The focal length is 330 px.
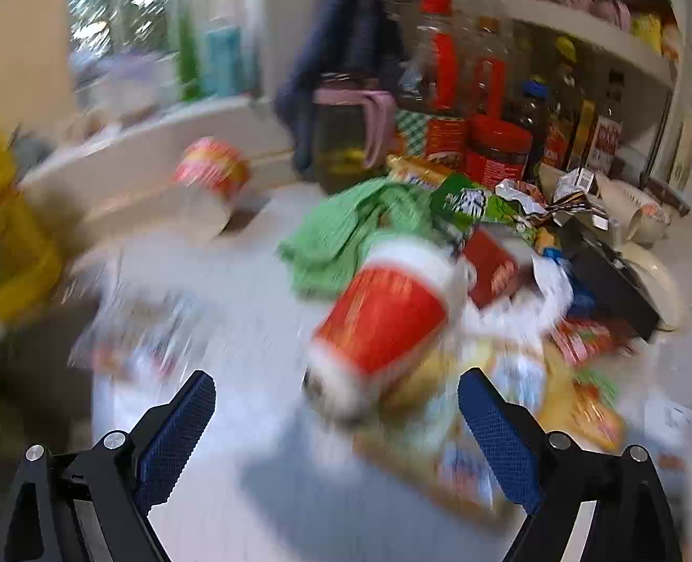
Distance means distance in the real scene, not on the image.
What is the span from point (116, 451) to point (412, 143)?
36.5cm

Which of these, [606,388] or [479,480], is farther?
[606,388]

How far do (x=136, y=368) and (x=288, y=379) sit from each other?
0.12m

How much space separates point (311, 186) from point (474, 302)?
267 mm

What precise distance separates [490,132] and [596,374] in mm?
279

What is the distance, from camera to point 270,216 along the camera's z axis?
1.167 ft

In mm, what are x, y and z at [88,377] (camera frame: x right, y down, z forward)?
(-215, 80, 199)

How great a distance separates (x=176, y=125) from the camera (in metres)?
0.33

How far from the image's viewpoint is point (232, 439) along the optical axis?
181 mm

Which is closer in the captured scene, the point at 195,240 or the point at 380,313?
the point at 380,313

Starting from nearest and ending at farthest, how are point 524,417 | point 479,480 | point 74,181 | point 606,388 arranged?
point 524,417
point 479,480
point 606,388
point 74,181

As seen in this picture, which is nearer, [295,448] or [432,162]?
[295,448]

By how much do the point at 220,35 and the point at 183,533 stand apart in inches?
20.03

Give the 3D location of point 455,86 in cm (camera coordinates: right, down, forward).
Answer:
(11.3, -20.0, 27.7)

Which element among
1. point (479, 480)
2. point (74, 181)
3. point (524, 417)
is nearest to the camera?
point (524, 417)

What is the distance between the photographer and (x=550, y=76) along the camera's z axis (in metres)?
0.37

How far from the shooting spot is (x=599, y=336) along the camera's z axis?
200 mm

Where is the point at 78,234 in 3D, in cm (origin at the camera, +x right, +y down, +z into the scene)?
(-35.7, -6.6, 32.3)

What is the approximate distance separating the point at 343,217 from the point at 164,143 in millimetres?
255

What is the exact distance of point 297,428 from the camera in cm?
18.9

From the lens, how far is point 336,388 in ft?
0.54

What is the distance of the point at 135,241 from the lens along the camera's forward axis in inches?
12.90

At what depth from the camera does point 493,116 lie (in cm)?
35.8
